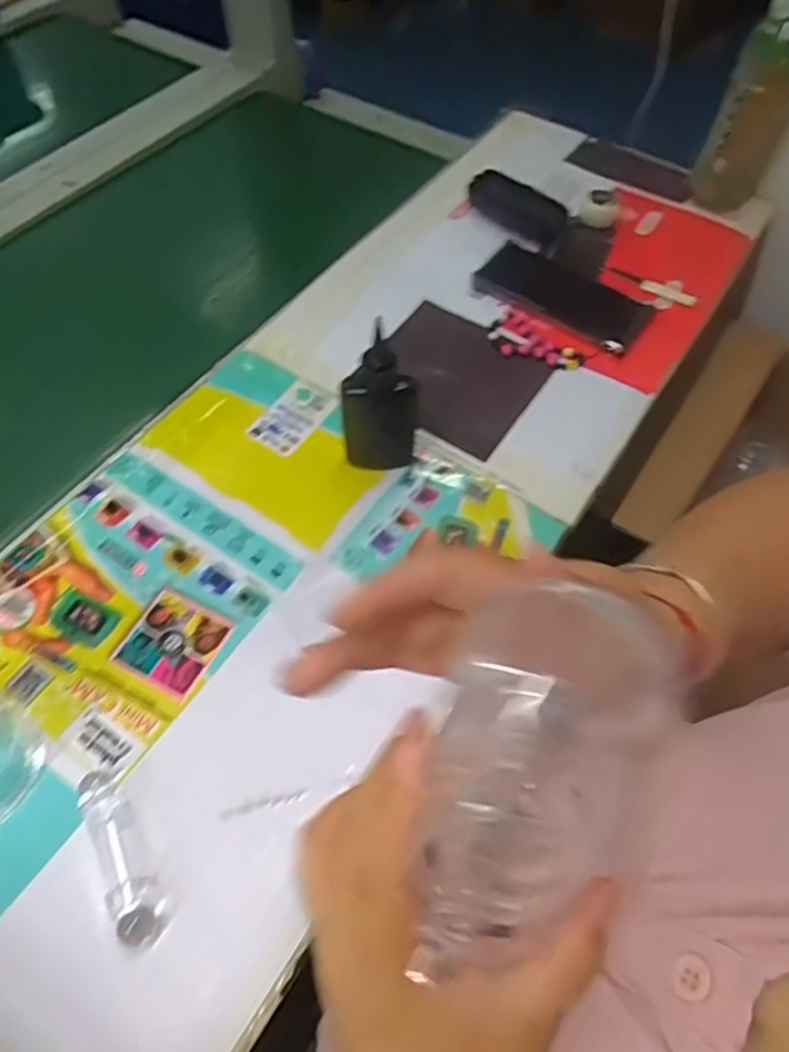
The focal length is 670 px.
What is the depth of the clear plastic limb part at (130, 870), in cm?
37.8
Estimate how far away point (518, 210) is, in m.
0.68
